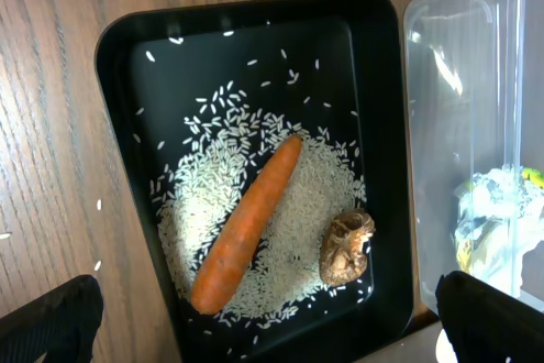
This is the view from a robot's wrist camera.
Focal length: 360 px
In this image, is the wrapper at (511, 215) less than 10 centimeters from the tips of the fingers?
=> no
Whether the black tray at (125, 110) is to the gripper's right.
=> no
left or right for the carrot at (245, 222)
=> Left, judging by the image.
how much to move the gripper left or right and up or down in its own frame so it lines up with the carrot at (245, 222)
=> Shift 0.016 meters left and 0.065 meters down.
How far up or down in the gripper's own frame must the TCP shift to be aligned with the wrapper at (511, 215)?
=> It's 0.107 meters down.
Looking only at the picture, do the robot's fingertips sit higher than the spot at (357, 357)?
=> Yes.
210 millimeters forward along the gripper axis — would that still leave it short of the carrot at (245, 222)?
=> no
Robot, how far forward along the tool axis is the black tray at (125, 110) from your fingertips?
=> Estimated 0.132 meters.
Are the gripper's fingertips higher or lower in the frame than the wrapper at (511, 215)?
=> The gripper's fingertips are lower in the frame.
